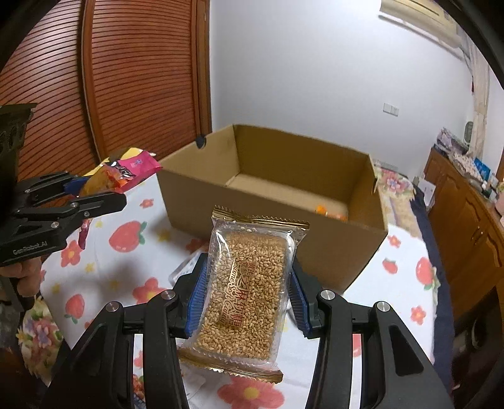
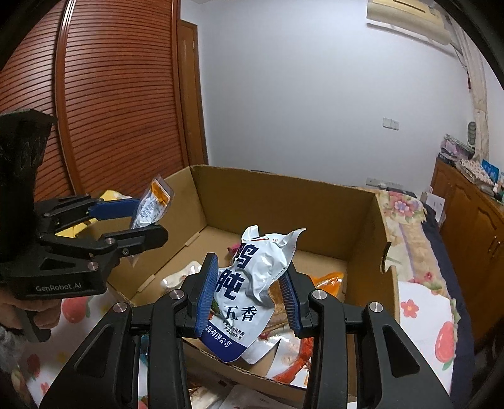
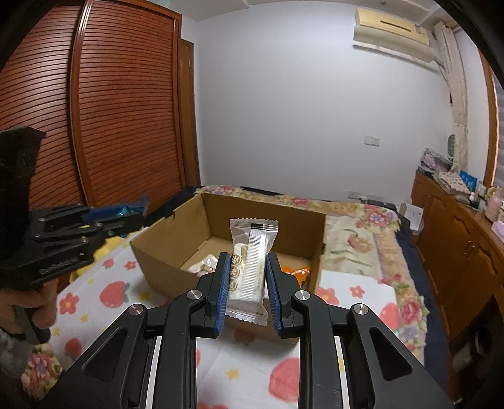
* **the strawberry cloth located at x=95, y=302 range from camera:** 0.28m
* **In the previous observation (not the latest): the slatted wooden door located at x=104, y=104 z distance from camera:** 0.57m
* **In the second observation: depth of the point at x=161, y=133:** 0.93m
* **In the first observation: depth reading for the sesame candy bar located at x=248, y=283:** 0.10m
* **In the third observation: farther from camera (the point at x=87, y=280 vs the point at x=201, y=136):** the point at x=201, y=136
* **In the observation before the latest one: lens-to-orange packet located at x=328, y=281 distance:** 0.22m
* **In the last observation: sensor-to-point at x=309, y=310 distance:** 0.07m
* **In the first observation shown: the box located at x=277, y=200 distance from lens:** 0.19m
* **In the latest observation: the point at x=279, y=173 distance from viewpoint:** 2.08m
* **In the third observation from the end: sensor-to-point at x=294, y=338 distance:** 0.19m
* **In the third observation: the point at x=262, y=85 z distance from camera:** 1.70m
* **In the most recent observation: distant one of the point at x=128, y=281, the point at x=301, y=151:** the point at x=301, y=151
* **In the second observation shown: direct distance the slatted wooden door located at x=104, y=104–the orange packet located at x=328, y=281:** 0.95m
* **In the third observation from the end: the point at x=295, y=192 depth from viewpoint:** 0.42m
